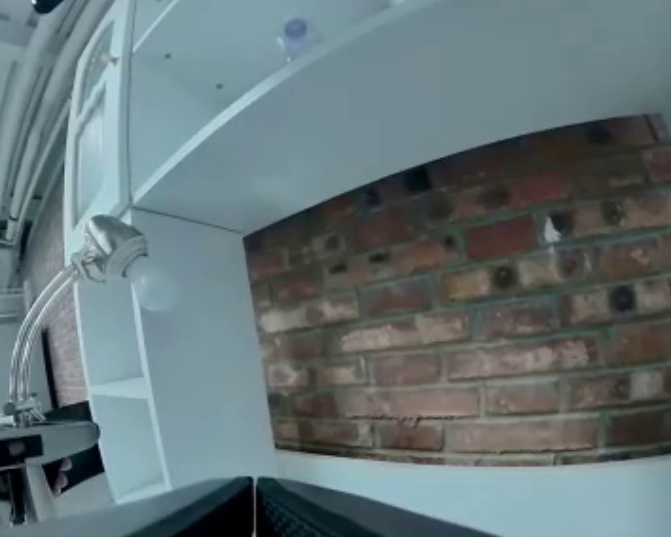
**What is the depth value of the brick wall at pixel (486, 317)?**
The depth is 42.0 cm.

